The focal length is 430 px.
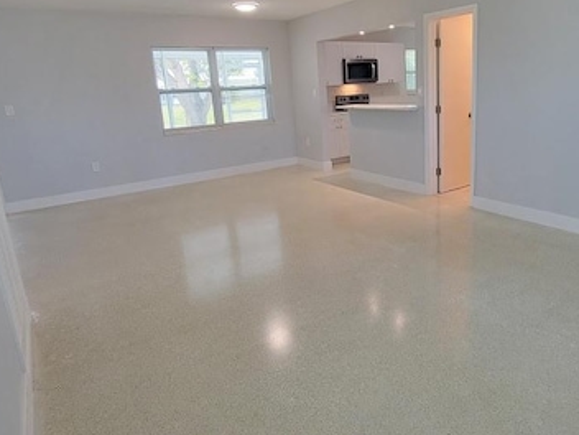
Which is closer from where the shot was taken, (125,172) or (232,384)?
(232,384)

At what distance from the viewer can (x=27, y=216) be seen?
219 inches

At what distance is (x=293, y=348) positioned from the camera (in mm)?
2365

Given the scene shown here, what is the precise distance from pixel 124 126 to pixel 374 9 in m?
3.65

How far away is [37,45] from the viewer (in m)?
5.48

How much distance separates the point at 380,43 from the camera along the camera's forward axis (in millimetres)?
6794

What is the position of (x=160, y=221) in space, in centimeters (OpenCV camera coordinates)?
(-131, 1, 488)

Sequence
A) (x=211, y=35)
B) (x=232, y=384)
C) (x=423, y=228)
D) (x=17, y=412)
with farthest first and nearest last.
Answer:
(x=211, y=35) → (x=423, y=228) → (x=232, y=384) → (x=17, y=412)

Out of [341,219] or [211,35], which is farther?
[211,35]

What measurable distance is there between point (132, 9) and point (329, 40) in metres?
2.61

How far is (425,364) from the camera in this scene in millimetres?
2086

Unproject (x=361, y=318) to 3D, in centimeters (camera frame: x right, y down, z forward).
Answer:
(45, 59, 255)

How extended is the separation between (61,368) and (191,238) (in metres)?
1.89

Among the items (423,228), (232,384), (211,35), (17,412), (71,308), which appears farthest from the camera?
(211,35)

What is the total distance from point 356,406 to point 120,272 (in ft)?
7.74

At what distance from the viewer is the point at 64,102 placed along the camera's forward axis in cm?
575

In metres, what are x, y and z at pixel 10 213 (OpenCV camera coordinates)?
(-3.20, -0.10, 5.71)

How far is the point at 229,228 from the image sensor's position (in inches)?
175

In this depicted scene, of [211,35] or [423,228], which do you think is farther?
[211,35]

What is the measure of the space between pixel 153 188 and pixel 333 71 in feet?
10.3

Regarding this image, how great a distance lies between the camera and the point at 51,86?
5644mm

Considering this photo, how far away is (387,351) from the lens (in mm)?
2225

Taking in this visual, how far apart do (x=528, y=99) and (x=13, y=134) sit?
575cm
